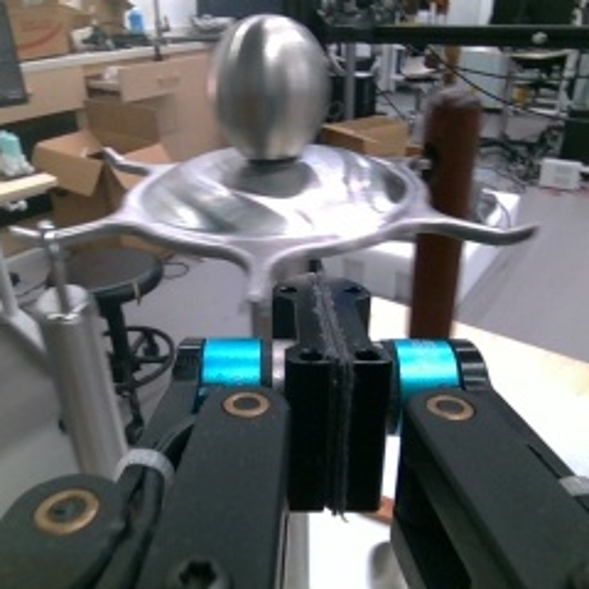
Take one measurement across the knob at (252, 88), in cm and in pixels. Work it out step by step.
True size: about 3.1 cm
Edge pixels: (209, 88), (327, 88)
Apparent size = 327 - 209 = 118 px
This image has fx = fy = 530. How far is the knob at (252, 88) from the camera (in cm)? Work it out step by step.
Depth = focal length * true size / apparent size = 530 * 3.1 / 118 = 13.9 cm
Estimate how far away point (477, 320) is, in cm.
195.3
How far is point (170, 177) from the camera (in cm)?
15.3
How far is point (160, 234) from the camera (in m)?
0.133
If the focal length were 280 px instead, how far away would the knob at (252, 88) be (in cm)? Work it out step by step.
Depth = focal length * true size / apparent size = 280 * 3.1 / 118 = 7.4 cm
